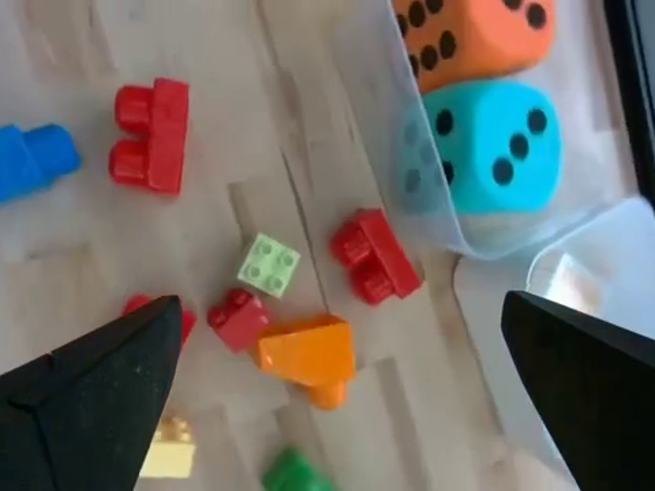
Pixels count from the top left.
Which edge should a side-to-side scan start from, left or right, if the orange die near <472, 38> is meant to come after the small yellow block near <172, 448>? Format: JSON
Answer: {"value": "left"}
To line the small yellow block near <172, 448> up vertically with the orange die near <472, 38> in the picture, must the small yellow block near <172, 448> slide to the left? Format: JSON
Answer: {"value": "no"}
